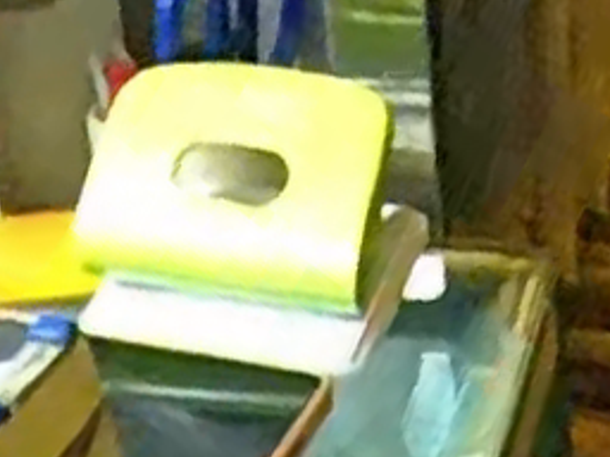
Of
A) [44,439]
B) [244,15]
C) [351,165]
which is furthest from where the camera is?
[244,15]

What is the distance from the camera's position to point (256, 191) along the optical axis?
1.603 feet

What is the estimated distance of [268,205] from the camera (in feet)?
1.60

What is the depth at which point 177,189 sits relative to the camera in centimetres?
49.6

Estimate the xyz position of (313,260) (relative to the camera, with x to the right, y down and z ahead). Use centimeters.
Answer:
(0.3, 1.0, 47.6)

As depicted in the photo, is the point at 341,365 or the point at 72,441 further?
the point at 341,365

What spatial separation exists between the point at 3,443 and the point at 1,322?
172mm

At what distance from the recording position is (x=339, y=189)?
48.0 cm

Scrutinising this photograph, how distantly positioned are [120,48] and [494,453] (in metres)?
0.28

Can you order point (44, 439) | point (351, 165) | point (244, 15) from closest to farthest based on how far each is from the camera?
point (44, 439)
point (351, 165)
point (244, 15)

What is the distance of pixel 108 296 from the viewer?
0.54 m

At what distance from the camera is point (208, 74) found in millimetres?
500

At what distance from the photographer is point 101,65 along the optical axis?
25.20 inches

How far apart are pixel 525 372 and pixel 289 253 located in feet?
0.28

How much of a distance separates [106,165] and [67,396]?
0.471ft

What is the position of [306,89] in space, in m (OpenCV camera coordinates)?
(0.000, -0.045, 0.489)

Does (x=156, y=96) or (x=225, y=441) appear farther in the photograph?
(x=225, y=441)

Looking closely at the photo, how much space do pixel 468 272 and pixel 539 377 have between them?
0.222ft

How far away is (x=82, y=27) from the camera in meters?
0.63

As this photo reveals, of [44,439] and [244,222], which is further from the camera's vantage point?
[244,222]

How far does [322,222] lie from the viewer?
47.9 centimetres

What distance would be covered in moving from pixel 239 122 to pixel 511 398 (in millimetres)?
124

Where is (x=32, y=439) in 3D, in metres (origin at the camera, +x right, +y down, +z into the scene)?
(-0.063, 0.049, 0.359)
